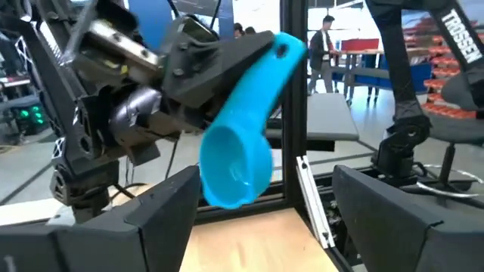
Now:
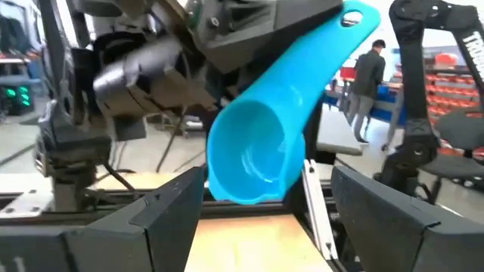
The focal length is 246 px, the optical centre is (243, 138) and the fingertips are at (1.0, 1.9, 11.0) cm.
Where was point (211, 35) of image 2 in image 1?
[177, 83]
